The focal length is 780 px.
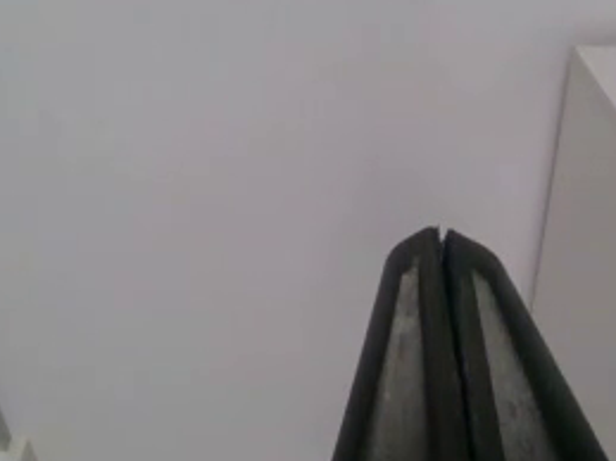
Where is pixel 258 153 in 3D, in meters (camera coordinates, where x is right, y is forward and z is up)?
(-0.035, 0.577, 0.056)

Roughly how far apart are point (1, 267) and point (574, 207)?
438 millimetres

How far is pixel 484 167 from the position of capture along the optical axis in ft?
1.905

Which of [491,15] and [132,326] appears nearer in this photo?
[491,15]

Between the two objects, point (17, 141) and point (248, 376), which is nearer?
point (17, 141)

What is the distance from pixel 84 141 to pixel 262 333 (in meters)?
0.213

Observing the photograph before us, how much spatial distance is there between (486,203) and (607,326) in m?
0.167

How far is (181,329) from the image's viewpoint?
2.167ft

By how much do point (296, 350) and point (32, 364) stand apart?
0.227 m

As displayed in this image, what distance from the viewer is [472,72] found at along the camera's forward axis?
545 millimetres

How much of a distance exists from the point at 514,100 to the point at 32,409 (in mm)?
497

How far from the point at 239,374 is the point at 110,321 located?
11.9cm

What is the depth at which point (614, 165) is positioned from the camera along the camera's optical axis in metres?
0.439

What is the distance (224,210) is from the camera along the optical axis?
60.0cm

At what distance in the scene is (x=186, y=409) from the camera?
0.709m

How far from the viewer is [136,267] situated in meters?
0.627

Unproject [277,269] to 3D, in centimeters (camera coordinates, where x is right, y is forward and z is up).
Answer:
(-2.4, 62.8, -3.2)

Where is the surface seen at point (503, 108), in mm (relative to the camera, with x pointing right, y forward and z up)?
(141, 557, 88)

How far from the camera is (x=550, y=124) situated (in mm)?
561

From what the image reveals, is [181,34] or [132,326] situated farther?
[132,326]

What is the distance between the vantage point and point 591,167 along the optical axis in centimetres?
48.4
